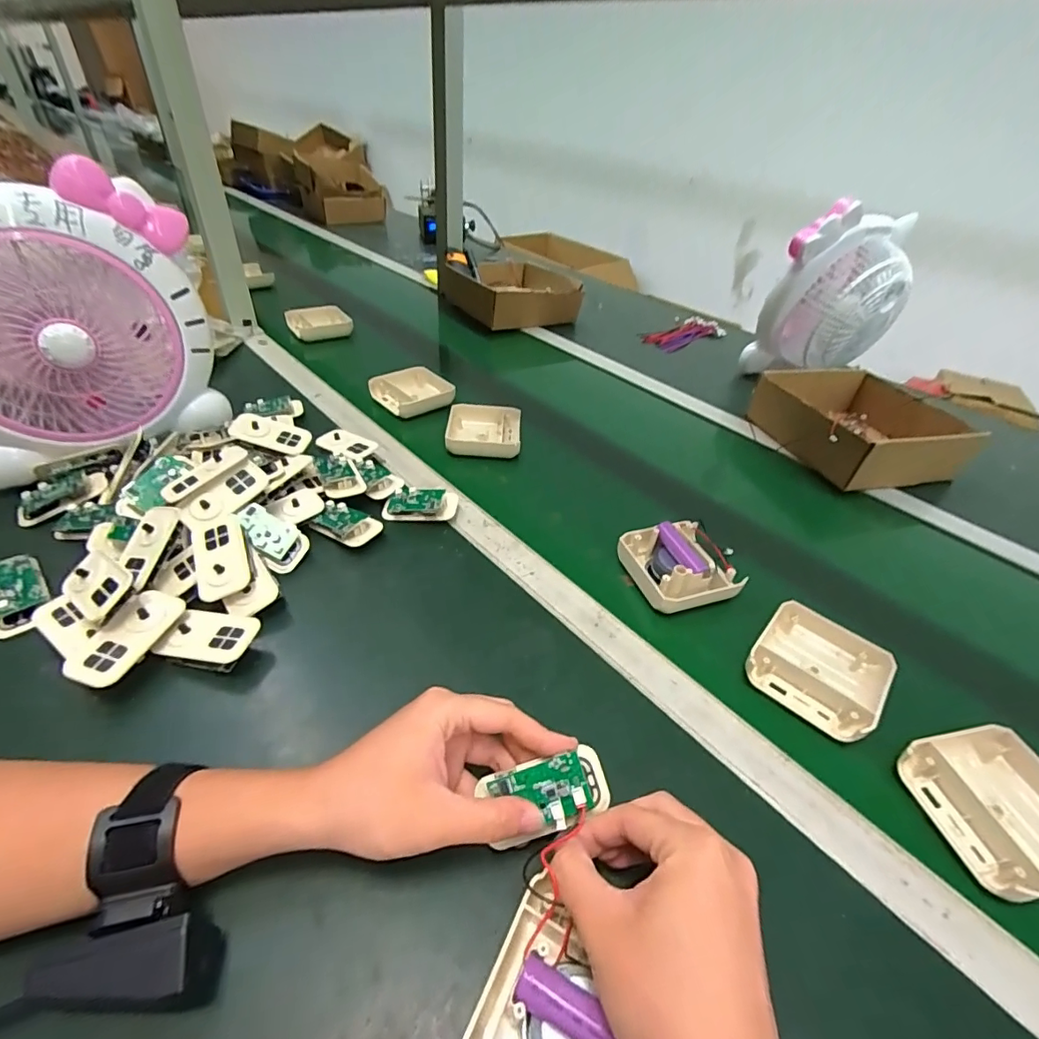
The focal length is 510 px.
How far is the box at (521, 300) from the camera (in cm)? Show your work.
Edge pixels: (442, 294), (583, 286)
True size: about 28.7 cm
Size in pixels = sqrt((583 - 442)^2 + (294 - 286)^2) = 141 px
Depth = focal length * true size / size in pixels = 510 * 28.7 / 141 = 103.8 cm
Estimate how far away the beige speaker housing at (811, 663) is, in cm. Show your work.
Edge pixels: (754, 642), (882, 713)
True size: about 11.8 cm
Size in pixels = sqrt((882 - 754)^2 + (713 - 642)^2) = 146 px
Depth = focal length * true size / size in pixels = 510 * 11.8 / 146 = 41.2 cm
